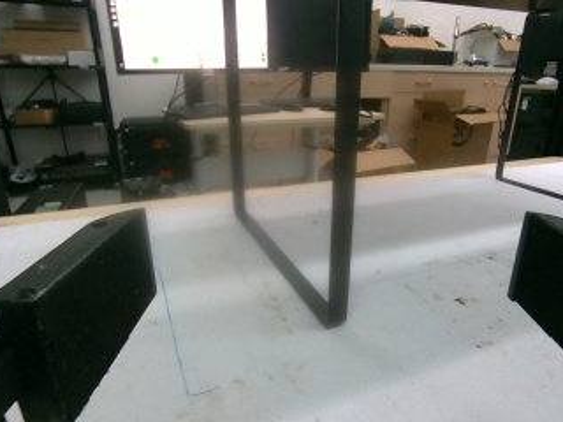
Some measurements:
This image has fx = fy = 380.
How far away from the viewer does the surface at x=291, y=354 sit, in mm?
About 195 mm.

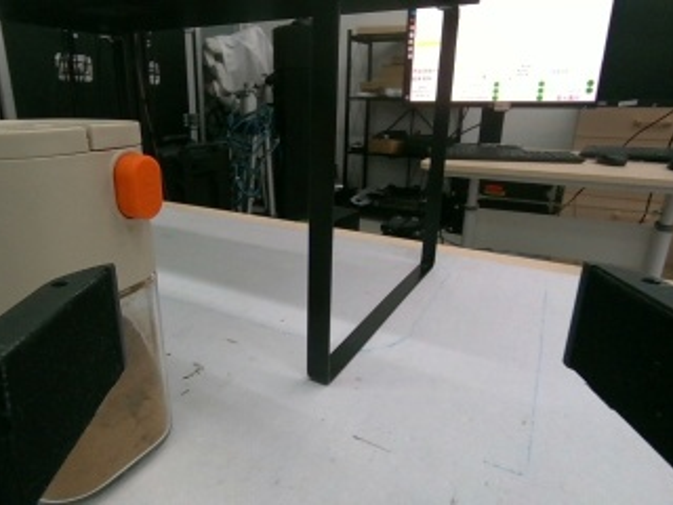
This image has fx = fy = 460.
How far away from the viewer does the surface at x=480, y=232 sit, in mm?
About 1713 mm.

